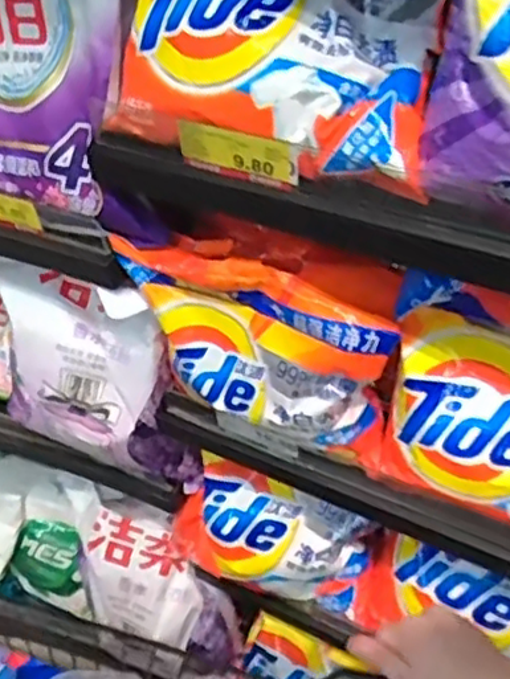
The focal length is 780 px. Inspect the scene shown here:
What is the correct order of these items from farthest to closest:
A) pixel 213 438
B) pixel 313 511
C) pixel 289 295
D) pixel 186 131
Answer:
pixel 313 511
pixel 213 438
pixel 289 295
pixel 186 131

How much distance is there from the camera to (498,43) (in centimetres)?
42.2

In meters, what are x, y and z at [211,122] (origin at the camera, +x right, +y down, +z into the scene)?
(-0.030, -0.151, 0.541)

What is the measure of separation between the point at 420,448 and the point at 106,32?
416mm

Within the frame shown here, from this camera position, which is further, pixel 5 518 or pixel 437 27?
pixel 5 518

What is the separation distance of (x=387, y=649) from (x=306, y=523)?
0.339m

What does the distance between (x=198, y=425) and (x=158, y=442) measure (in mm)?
85

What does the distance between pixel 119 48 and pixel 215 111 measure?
0.107 meters

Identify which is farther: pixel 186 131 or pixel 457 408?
pixel 457 408

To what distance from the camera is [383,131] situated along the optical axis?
0.498 m

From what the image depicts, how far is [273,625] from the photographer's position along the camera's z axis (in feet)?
3.639

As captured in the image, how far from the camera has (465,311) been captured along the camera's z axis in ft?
2.028

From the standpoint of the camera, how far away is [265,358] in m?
0.671

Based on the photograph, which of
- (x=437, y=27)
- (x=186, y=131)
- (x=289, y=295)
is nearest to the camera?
(x=437, y=27)

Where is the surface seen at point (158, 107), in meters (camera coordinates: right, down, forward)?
(-0.069, -0.165, 0.554)

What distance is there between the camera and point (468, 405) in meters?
0.633

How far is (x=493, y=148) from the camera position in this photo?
44.2 cm

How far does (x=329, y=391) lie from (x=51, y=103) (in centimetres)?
33.8

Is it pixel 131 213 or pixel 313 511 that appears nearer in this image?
pixel 131 213

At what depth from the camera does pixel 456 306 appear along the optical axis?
0.618 meters

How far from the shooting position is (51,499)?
4.370 ft

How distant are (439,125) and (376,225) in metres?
0.073

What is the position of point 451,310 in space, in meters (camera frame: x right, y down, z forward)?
(0.156, -0.023, 0.624)
